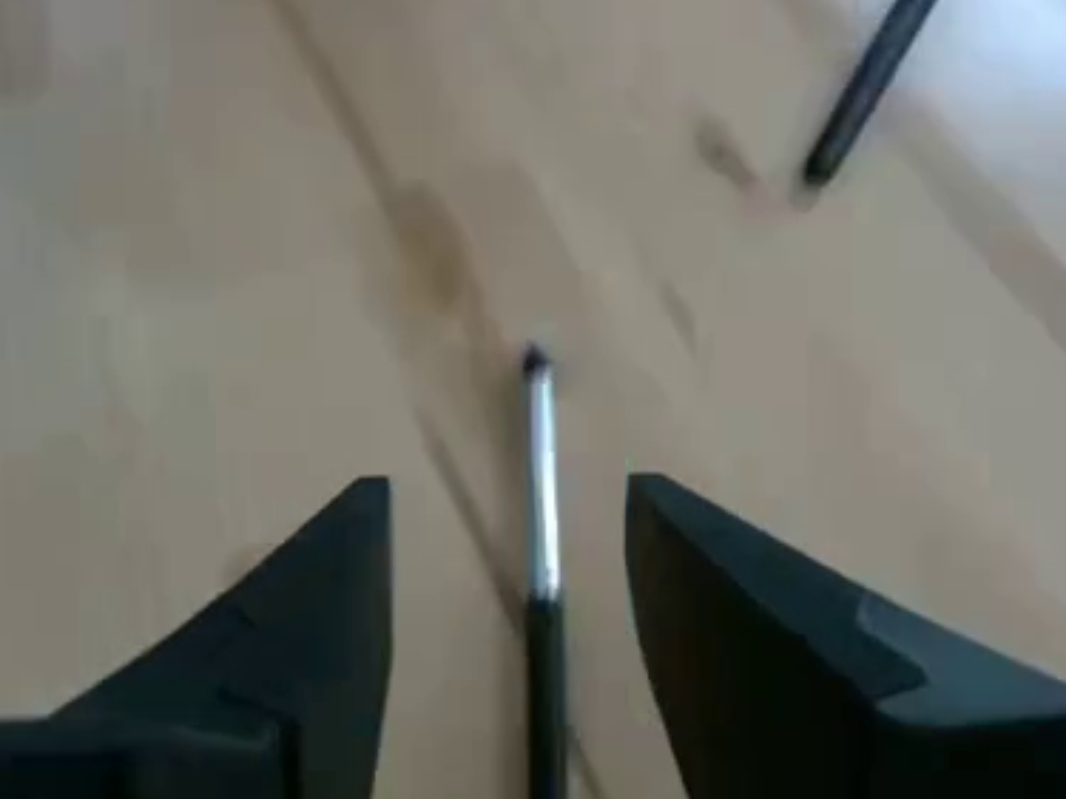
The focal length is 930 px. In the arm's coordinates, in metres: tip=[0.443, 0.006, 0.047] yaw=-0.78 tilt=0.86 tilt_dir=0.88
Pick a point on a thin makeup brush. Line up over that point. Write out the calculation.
Thin makeup brush: pixel (544, 516)
Where the gripper would land: (533, 623)
Error right in the image ≈ 0.003 m
Error up in the image ≈ 0.018 m
Image right, in the arm's axes = (cos(yaw), sin(yaw)) = (cos(-0.78), sin(-0.78)) = (0.711, -0.703)
Image up, in the arm's axes = (-sin(yaw), cos(yaw)) = (0.703, 0.711)
Move = error right * image right + error up * image up = 0.003 * (0.711, -0.703) + 0.018 * (0.703, 0.711) = (0.015, 0.011) m
Goal = tip + move = (0.443, 0.006) + (0.015, 0.011) = (0.458, 0.017) m
Length of the move = sqrt(0.015^2 + 0.011^2) = 0.019 m
Lined up before moving (within 0.02 m)? 0.019 < 0.02, so yes
